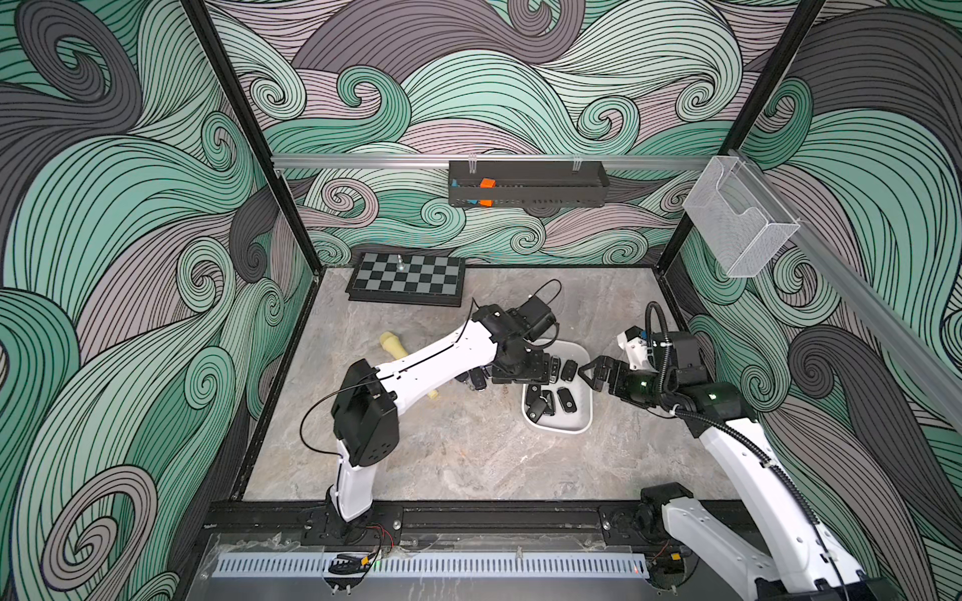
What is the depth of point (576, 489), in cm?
80.0
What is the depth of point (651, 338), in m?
0.604
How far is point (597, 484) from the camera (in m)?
0.807
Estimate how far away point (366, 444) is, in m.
0.465
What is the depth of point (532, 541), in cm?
73.2
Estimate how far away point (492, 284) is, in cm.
119.3
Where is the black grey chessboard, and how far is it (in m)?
(403, 279), 1.154 m
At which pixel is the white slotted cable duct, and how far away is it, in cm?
(638, 564), 71.1 cm
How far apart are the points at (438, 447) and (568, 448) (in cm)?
30.7
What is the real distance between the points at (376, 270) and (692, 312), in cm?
100.4
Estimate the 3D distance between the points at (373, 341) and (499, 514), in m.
0.557
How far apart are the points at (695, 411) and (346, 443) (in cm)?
48.7
